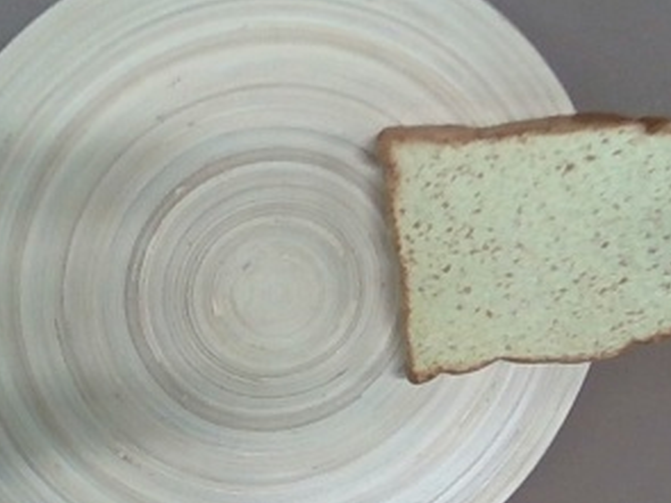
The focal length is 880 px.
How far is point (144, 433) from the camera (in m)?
0.40
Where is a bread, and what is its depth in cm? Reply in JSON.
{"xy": [556, 237], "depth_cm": 37.8}
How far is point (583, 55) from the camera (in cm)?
41.0
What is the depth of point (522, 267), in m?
0.38
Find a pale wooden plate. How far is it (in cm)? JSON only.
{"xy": [171, 297], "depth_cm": 38.5}
